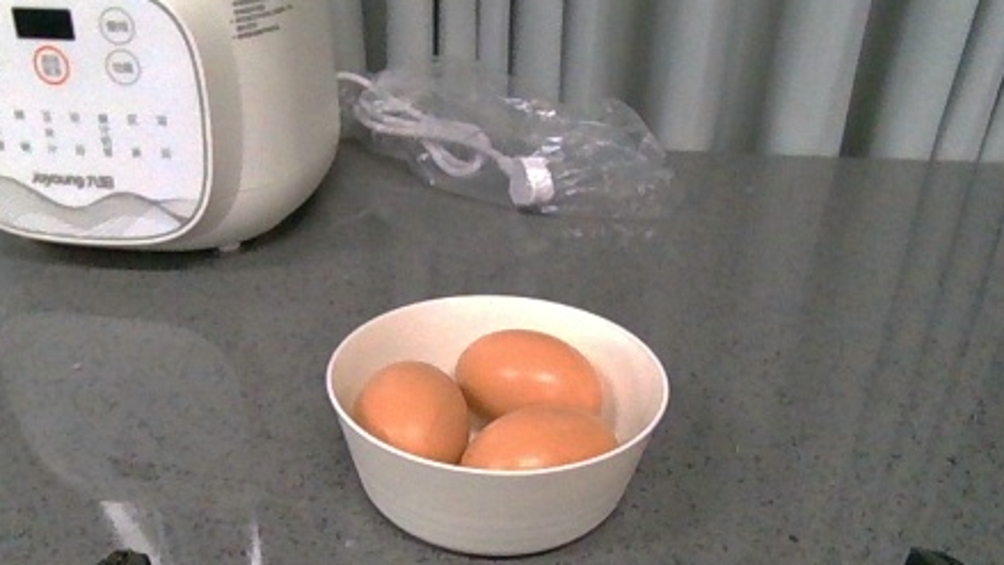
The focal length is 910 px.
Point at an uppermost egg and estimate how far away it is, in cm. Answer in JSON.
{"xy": [529, 369], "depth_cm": 34.3}
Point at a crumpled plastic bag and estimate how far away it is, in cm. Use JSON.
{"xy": [499, 142], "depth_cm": 63.3}
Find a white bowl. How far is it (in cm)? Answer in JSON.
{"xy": [490, 499], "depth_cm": 28.4}
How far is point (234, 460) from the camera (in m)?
0.356
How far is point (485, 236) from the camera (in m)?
0.558
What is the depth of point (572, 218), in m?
0.586
